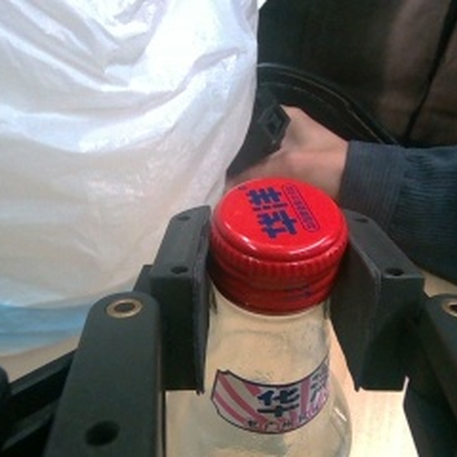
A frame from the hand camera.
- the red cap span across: 2.7 cm
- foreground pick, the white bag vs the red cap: the red cap
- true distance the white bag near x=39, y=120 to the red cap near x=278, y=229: 8.1 cm
